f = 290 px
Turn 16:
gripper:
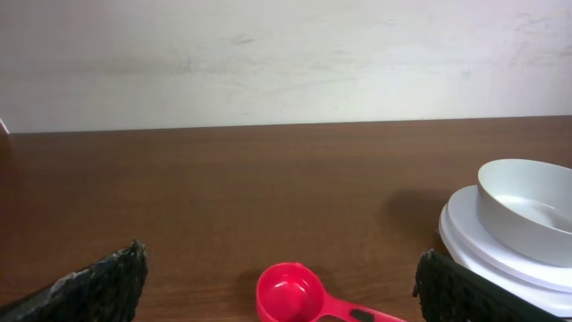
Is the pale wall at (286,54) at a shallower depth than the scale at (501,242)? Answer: no
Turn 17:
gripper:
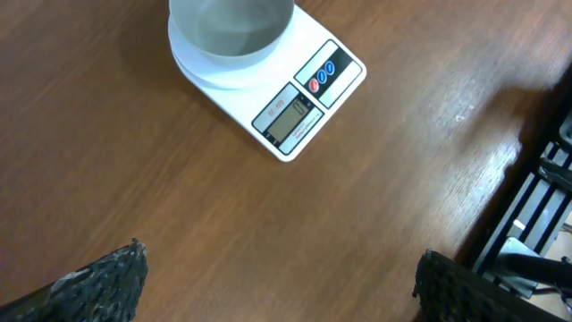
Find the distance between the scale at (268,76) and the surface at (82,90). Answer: 226 millimetres
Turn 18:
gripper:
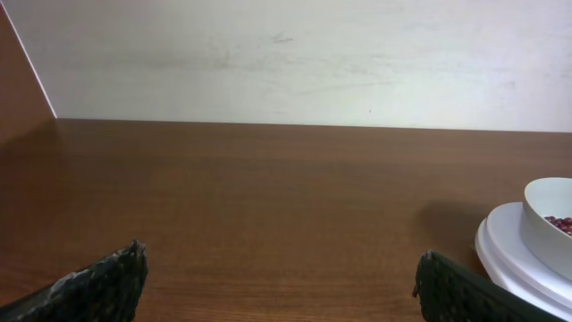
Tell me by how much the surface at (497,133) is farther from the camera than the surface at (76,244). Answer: 271 millimetres
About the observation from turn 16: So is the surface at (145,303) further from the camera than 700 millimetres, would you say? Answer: no
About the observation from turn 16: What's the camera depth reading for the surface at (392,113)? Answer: 627 millimetres
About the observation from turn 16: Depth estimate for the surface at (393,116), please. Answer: 630 millimetres
